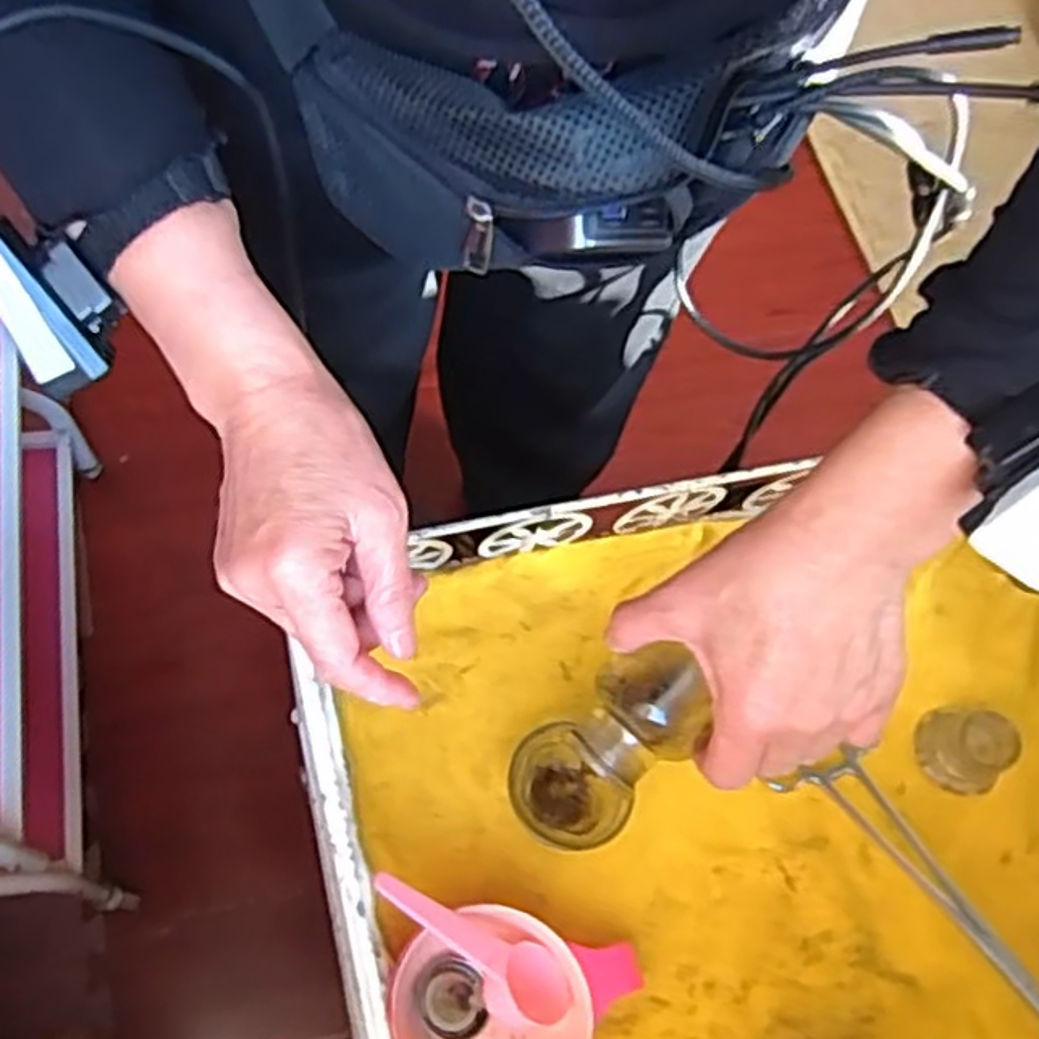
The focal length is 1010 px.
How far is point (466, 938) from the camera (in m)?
0.435
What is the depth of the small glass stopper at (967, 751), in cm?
52.0
